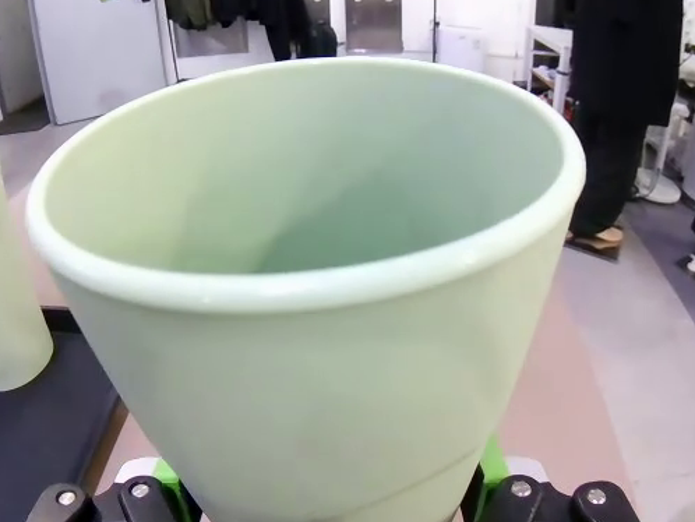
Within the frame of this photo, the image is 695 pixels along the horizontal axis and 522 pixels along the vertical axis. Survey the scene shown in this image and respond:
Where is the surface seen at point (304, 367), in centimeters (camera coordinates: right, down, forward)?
(-0.5, 1.2, 5.6)

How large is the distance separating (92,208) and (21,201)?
1.834 ft

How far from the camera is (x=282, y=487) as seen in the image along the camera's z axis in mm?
71

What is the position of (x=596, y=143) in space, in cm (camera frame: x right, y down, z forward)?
(96.7, -45.9, 176.7)

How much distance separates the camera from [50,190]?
0.217 ft

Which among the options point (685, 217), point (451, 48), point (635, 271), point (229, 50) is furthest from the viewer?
point (229, 50)

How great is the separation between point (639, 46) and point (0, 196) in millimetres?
1808

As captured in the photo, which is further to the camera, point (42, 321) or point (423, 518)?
point (42, 321)

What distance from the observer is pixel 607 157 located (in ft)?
5.772

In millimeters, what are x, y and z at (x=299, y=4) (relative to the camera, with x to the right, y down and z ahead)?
(-327, -1838, 3302)

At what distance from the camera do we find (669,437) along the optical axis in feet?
3.961

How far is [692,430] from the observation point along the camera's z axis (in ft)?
3.968

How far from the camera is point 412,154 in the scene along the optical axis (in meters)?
0.109

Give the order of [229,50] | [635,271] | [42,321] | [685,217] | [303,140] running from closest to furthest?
1. [303,140]
2. [42,321]
3. [635,271]
4. [685,217]
5. [229,50]

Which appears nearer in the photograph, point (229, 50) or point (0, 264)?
point (0, 264)

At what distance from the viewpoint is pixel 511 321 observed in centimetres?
6.4

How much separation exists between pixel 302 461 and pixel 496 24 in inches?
156.92

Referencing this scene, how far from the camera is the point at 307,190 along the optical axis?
0.118m

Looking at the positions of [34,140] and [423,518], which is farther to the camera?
[34,140]

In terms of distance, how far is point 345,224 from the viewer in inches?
4.82

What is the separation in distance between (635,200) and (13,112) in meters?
5.485

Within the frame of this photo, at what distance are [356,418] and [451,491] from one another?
0.135ft

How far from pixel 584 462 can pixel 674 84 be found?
1.802m
